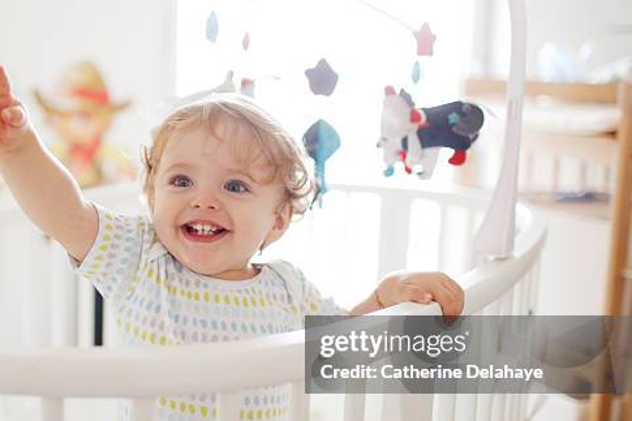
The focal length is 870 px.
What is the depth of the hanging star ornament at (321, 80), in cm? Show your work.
Opposite edges: (310, 67), (330, 95)
Physical size ≈ 5.0 cm
Apparent size = √((330 - 310)² + (95 - 67)²) = 34 px
Depth = focal length · physical size / apparent size = 870 · 5.0 / 34 = 127.9 cm
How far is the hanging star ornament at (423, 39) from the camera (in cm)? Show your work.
Opposite edges: (423, 23), (428, 56)
Physical size ≈ 4.7 cm
Apparent size = √((428 - 423)² + (56 - 23)²) = 33 px
Depth = focal length · physical size / apparent size = 870 · 4.7 / 33 = 123.9 cm
